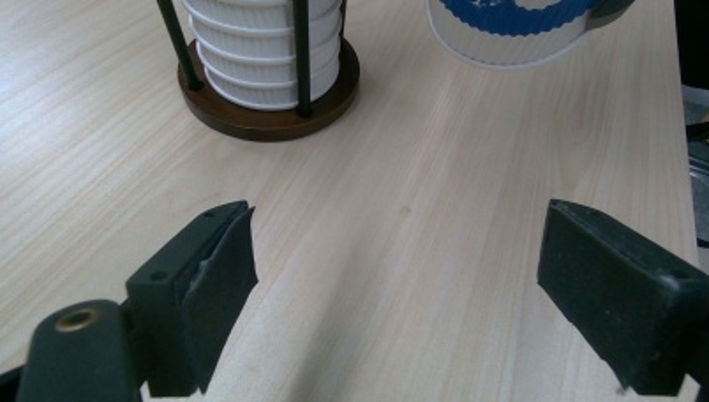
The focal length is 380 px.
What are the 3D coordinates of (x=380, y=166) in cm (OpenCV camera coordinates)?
(1.4, -1.9, 20.8)

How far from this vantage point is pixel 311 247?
177 millimetres

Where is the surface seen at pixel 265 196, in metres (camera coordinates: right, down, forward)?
(-0.044, -0.002, 0.189)

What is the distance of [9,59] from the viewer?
0.727 feet

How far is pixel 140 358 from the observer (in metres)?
0.07

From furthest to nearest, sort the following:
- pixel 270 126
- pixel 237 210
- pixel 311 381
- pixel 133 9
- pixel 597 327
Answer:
pixel 133 9, pixel 270 126, pixel 311 381, pixel 237 210, pixel 597 327

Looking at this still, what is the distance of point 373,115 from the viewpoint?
230 mm

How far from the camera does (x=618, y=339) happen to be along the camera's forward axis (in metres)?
0.06

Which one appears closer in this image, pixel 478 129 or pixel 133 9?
pixel 478 129

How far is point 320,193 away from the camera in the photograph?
194 millimetres

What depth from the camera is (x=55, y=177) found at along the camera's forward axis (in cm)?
18.2

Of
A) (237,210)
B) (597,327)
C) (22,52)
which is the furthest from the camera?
(22,52)

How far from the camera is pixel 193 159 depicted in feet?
0.65

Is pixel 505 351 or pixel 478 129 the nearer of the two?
pixel 505 351

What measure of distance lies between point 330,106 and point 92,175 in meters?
0.12

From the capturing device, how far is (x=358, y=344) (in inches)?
6.11

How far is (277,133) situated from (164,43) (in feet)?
0.37

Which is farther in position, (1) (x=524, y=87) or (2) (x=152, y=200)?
(1) (x=524, y=87)

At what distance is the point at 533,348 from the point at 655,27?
0.34 metres

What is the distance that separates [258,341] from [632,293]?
13.0cm

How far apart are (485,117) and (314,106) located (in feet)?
0.36

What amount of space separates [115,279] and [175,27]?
0.12 m

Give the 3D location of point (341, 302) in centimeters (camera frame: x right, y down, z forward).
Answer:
(-0.6, 4.3, 16.4)
